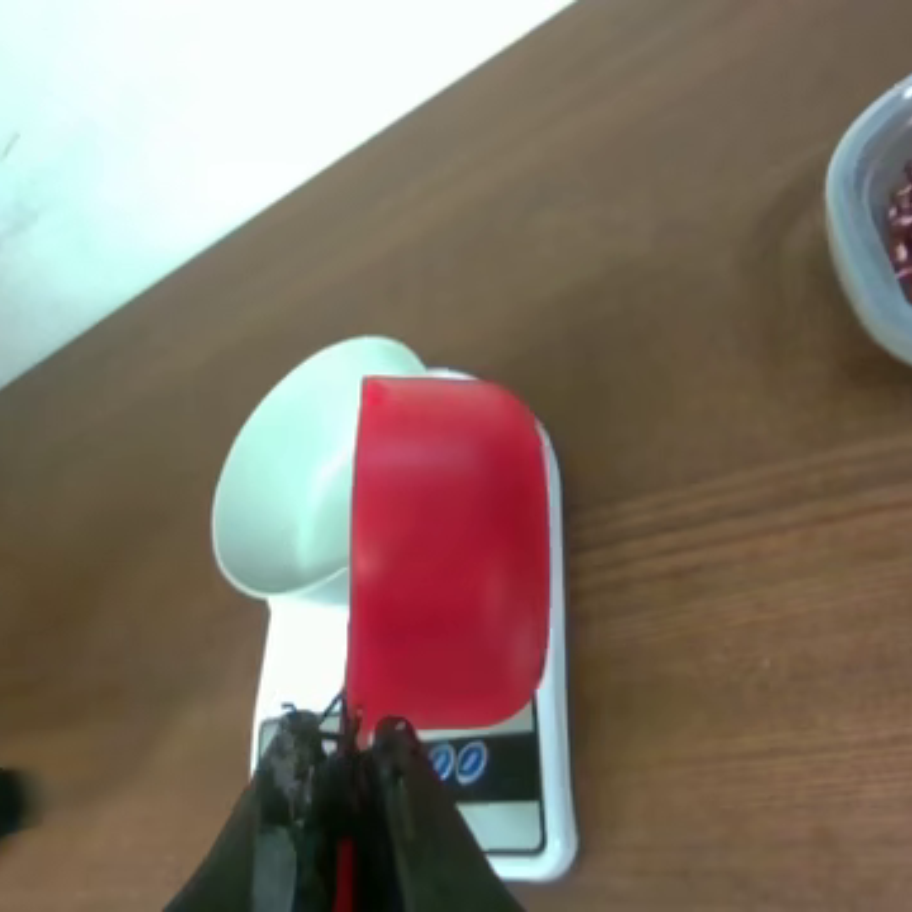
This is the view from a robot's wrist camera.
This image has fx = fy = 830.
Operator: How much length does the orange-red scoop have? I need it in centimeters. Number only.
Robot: 4.8
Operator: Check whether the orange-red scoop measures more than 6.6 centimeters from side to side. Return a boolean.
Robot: False
